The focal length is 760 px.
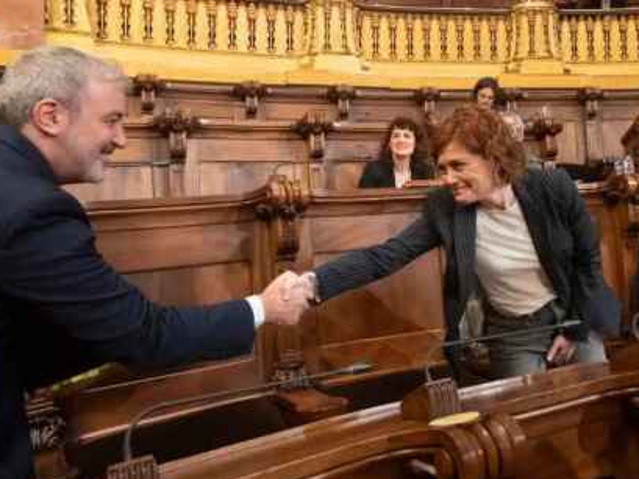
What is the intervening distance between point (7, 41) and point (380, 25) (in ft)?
13.9

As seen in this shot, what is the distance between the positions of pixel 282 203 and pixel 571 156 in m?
4.23

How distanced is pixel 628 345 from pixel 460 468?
60cm

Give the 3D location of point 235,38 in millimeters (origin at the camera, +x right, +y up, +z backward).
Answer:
(-699, 1670, -6275)

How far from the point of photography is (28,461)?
1067 mm

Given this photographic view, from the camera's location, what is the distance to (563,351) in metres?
1.82

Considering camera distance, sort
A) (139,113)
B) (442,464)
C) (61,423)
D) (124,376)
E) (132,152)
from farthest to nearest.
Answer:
(139,113), (132,152), (124,376), (61,423), (442,464)

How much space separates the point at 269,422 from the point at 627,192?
4.87 feet

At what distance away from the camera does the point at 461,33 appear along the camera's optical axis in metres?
7.01

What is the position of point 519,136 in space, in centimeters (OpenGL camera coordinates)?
(57, 30, -216)

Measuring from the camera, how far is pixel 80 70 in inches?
45.2

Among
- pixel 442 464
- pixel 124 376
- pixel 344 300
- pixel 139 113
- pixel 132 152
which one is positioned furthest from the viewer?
pixel 139 113

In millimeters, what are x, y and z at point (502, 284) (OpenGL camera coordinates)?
(448, -111, -1857)

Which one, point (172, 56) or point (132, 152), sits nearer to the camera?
point (132, 152)

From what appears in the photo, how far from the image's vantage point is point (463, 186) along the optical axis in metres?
1.76

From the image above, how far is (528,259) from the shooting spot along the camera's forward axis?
1.82 metres

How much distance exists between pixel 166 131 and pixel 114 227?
2031 mm

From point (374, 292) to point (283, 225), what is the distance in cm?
41

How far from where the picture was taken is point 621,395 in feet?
4.17

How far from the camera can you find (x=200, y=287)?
211 centimetres

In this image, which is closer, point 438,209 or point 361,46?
point 438,209

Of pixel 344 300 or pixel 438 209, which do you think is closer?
pixel 438 209

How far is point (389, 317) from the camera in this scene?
2411 mm
